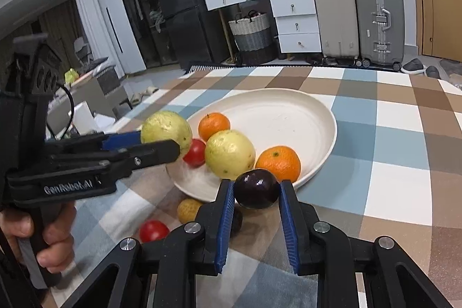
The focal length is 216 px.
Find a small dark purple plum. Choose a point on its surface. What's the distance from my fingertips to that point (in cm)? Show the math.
Where the fingertips would meet: at (257, 194), depth ≈ 12.9 cm
Small dark purple plum: at (257, 188), depth ≈ 11.3 cm
Forward = object depth - fingertip depth = 11.3 - 12.9 = -1.6 cm
Right of the fingertips ≈ 0.0 cm
Down from the fingertips ≈ -0.8 cm
Distance = √(forward² + right² + down²) = √((-1.6)² + 0.0² + (-0.8)²) = 1.8 cm
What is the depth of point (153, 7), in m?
2.319
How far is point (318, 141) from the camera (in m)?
0.234
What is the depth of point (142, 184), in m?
0.246
